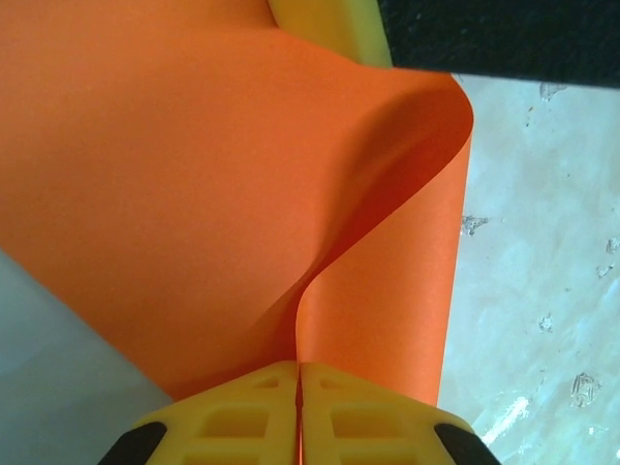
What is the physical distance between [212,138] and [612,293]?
0.553ft

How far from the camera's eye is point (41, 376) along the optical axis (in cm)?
7.0

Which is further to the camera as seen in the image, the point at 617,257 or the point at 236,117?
the point at 617,257

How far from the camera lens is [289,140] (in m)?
0.088

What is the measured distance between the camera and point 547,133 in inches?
5.19

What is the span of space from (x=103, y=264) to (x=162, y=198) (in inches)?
0.63

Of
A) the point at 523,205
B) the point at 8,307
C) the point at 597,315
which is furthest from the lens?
the point at 597,315

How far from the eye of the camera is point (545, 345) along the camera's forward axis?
0.145 m

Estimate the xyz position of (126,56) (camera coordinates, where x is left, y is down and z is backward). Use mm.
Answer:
(33, -31, -71)

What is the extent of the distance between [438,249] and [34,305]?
93 millimetres

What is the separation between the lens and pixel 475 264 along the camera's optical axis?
0.122 metres

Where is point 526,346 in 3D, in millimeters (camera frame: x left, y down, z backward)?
(-74, 39, -140)

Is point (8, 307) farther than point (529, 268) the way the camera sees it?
No

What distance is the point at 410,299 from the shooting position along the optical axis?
108 millimetres

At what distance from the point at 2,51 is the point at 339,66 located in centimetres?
6.3

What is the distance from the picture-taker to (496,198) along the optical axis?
0.123 metres

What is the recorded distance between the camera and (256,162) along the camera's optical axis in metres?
0.085
